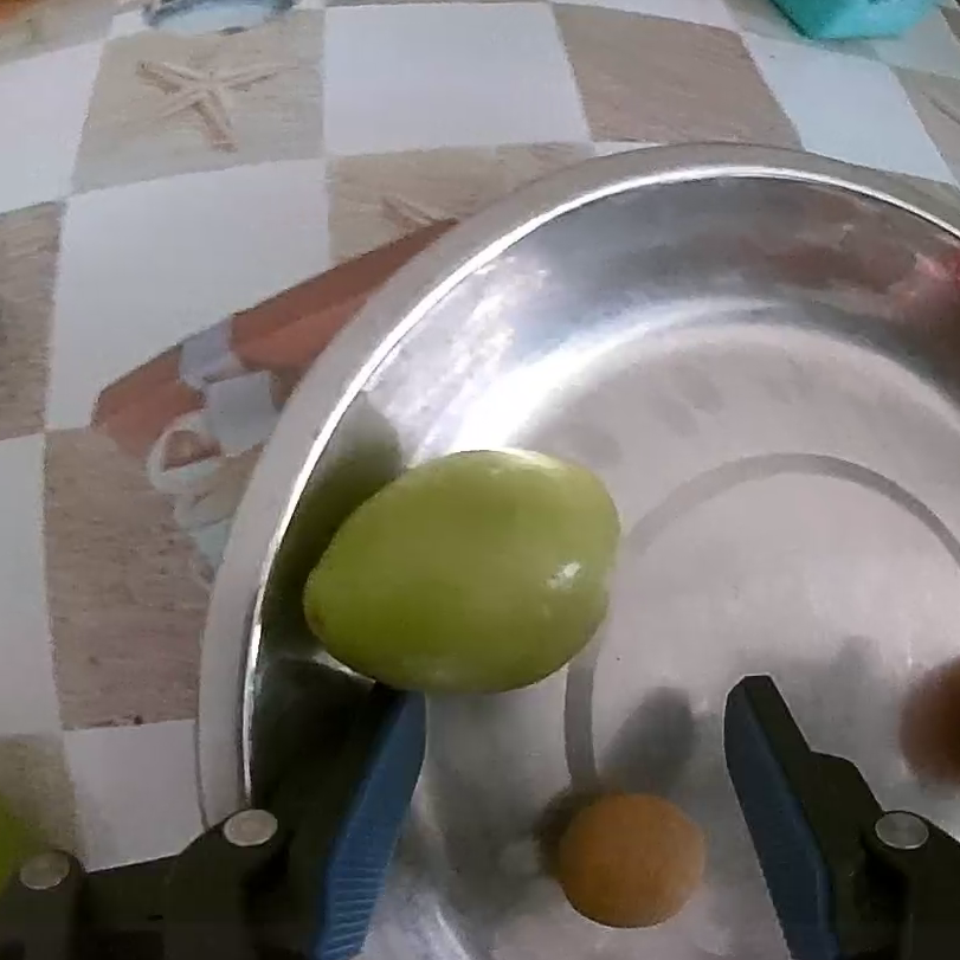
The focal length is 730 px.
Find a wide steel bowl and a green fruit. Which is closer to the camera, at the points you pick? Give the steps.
Wide steel bowl: at (867, 462), depth ≈ 16.4 cm
Green fruit: at (466, 580), depth ≈ 9.4 cm
Compare the depths: 9.4 < 16.4
Answer: green fruit
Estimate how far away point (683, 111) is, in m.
0.18
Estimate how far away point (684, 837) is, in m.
0.11
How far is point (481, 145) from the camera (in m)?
0.16
